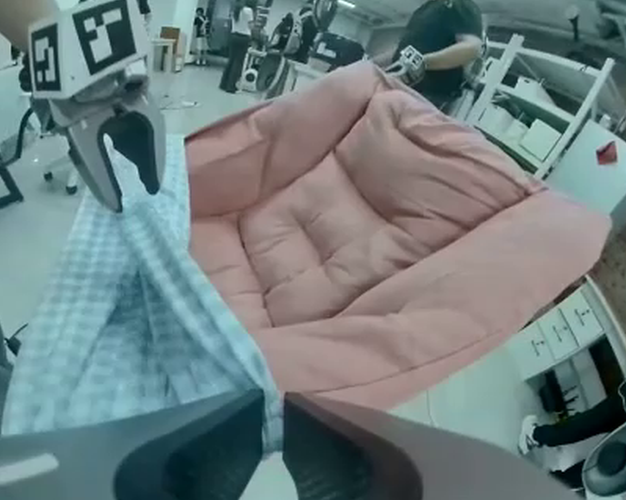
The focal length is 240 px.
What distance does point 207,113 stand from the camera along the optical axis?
8.142 feet

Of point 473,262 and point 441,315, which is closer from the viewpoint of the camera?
point 441,315

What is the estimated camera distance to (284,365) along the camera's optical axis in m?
0.206

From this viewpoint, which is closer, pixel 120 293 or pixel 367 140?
pixel 120 293

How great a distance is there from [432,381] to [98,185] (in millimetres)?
361

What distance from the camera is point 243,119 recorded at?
1.677 feet

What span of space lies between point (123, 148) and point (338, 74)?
518mm

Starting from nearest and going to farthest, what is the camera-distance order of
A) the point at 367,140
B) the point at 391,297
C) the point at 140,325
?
1. the point at 140,325
2. the point at 391,297
3. the point at 367,140

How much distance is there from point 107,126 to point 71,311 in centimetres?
19.5

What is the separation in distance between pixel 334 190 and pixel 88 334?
0.485 metres

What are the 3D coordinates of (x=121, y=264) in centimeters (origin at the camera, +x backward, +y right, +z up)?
(-24.1, -24.1, -1.3)

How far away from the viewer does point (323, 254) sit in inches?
18.89

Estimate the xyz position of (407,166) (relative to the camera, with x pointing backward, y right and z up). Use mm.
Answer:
(-409, 168, 148)

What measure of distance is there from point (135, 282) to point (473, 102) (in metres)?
1.787

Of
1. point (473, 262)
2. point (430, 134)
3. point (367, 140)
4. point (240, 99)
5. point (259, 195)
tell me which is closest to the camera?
point (473, 262)

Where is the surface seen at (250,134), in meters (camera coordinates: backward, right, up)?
(-0.508, -0.138, 0.270)

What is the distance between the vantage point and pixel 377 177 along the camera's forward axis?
453 millimetres

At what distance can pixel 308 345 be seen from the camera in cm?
22.8

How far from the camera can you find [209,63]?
4703 millimetres

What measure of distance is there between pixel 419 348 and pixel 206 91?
4370mm

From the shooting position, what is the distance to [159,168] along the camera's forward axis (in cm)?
23.1

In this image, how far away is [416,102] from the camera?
441 millimetres
